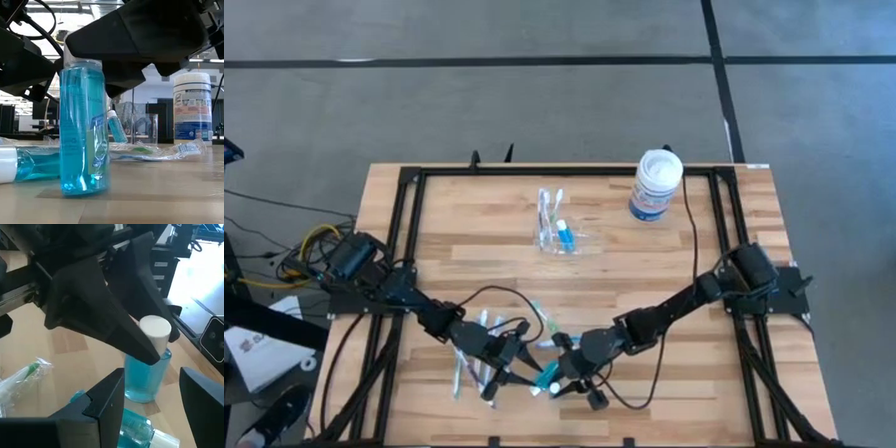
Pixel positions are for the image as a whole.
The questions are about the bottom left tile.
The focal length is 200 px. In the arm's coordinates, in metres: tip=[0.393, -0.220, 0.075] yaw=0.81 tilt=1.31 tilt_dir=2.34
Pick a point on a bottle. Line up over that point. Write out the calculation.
Bottle: pixel (147, 370)
Where the gripper would land: (136, 433)
Gap right in the image ≈ 0.004 m
Gap up in the image ≈ 0.036 m
Image right, in the arm's axes = (cos(yaw), sin(yaw)) = (cos(0.81), sin(0.81)) = (0.689, 0.724)
Image up, in the arm's axes = (-sin(yaw), cos(yaw)) = (-0.724, 0.689)
Move = gap right × image right + gap up × image up = 0.004 × (0.689, 0.724) + 0.036 × (-0.724, 0.689) = (-0.023, 0.028) m
New position = tip + move = (0.393, -0.220) + (-0.023, 0.028) = (0.370, -0.192) m
Length of the move = √((-0.023)² + 0.028²) = 0.036 m
Lined up before the move (within 0.02 m)? 0.036 ≥ 0.02, so no
